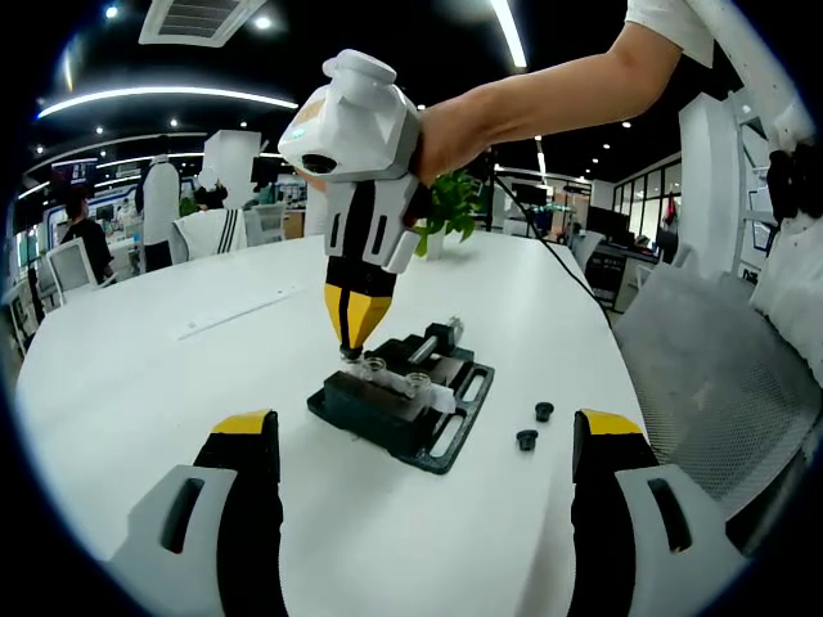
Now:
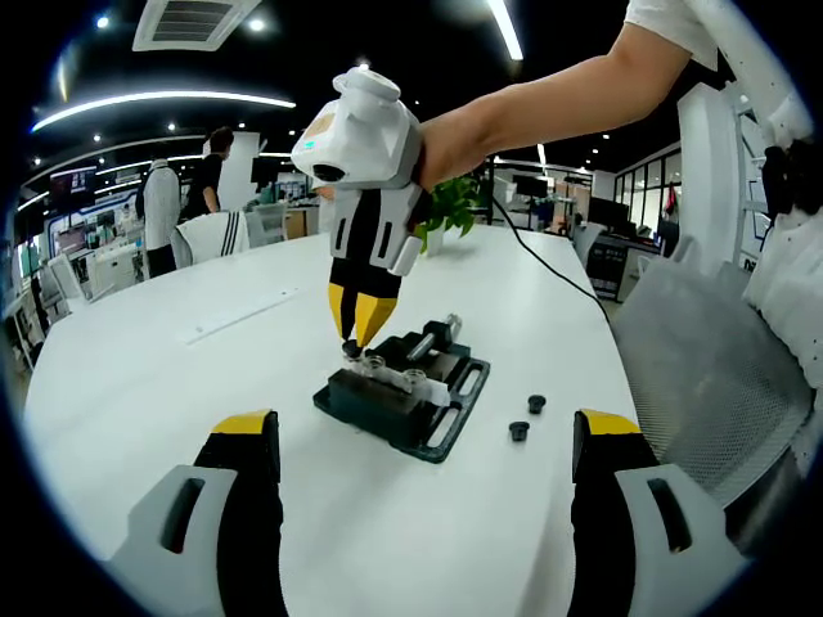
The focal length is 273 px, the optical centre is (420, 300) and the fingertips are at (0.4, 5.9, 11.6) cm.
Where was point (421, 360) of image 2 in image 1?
[423, 364]
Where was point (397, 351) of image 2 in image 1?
[398, 354]
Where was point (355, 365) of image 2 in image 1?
[353, 367]
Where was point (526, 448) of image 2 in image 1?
[534, 457]
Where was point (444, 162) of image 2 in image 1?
[442, 152]
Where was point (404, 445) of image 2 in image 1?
[405, 454]
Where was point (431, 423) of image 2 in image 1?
[434, 431]
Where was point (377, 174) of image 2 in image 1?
[372, 163]
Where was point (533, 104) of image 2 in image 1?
[532, 95]
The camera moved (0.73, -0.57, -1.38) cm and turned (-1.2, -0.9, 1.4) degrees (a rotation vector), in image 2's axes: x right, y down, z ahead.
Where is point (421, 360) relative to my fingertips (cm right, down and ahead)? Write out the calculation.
In image 1: (423, 364)
Lens distortion: small
Corrected for the turn = (423, 364) rotated by (1.2, 0.9, -1.4) degrees = (429, 358)
Shift in x = 429 − 421 = 8 px, too small to triangulate
Depth by eye ≈ 28.4 cm
Right of the camera = (x − centre x) × depth / focal length = (421 − 420) × 28.4 / 273 = 0.1 cm
Down from the camera = (y − centre y) × depth / focal length = (360 − 300) × 28.4 / 273 = 6.2 cm
From the fingertips = (right, down, depth) − fingertips = (0.1, 6.2, 28.4) − (0.4, 5.9, 11.6) = (-0.3, 0.3, 16.8) cm
Between the fingers? no
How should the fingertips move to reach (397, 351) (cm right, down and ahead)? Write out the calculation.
In image 1: (398, 354)
Lens distortion: small
Corrected for the turn = (398, 354) rotated by (1.2, 0.9, -1.4) degrees = (404, 348)
Shift in x = 404 − 397 = 7 px, too small to triangulate
Depth by eye ≈ 30.6 cm
Right of the camera = (x − centre x) × depth / focal length = (397 − 420) × 30.6 / 273 = -2.6 cm
Down from the camera = (y − centre y) × depth / focal length = (351 − 300) × 30.6 / 273 = 5.7 cm
From the fingertips = (right, down, depth) − fingertips = (-2.6, 5.7, 30.6) − (0.4, 5.9, 11.6) = (-3.0, -0.2, 19.0) cm
Between the fingers? no
